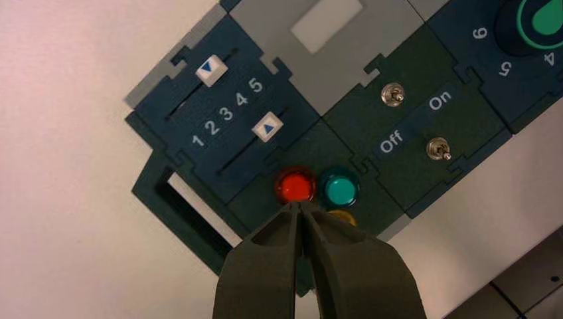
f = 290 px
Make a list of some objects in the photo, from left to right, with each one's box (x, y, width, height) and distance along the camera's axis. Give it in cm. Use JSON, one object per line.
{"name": "red push button", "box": [275, 167, 41, 36], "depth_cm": 21.1}
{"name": "green push button", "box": [325, 176, 32, 30], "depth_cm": 21.1}

